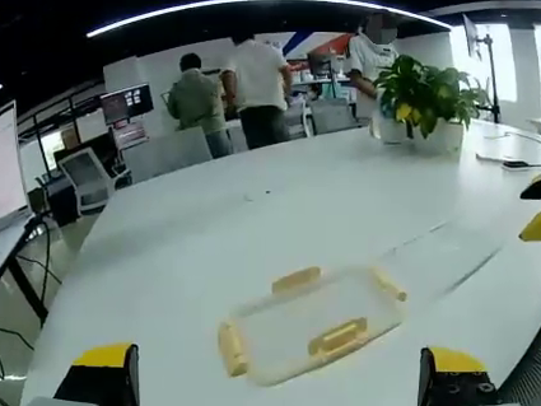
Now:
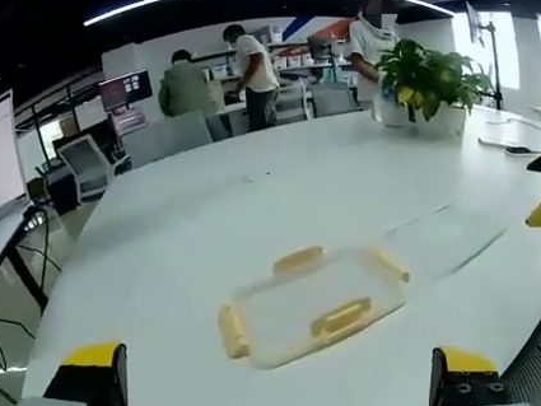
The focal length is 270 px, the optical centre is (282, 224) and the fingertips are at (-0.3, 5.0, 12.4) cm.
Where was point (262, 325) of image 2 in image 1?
[261, 344]
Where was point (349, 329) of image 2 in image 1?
[346, 347]
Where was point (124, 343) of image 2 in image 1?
[135, 344]
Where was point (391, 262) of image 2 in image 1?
[388, 282]
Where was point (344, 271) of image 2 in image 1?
[342, 291]
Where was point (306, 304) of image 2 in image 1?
[303, 324]
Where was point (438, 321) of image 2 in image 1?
[433, 338]
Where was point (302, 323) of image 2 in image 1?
[300, 343]
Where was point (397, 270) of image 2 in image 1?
[394, 290]
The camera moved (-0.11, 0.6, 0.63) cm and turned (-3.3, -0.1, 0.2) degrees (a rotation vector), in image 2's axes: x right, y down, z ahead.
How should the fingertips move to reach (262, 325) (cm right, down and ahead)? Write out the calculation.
Match in image 1: (261, 344)
Lens distortion: small
With the camera's turn undone = (261, 344) rotated by (3.3, 0.1, -0.2) degrees = (262, 326)
Shift in y = 326 - 325 = 1 px, too small to triangulate
Depth: about 26.0 cm
Right of the camera: about -2.1 cm
Down from the camera: about 10.2 cm
Offset = (right, down, depth) - fingertips = (-2.1, 10.2, 26.0) - (-0.3, 5.0, 12.4) = (-1.8, 5.2, 13.6) cm
Would the fingertips close on that exact spot? no
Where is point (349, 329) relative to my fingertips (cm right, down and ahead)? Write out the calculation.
Match in image 1: (346, 347)
Lens distortion: too large to triangulate
Depth: about 22.8 cm
Right of the camera: about 6.1 cm
Down from the camera: about 9.5 cm
Offset = (right, down, depth) - fingertips = (6.1, 9.5, 22.8) - (-0.3, 5.0, 12.4) = (6.4, 4.5, 10.4) cm
Would the fingertips close on that exact spot? no
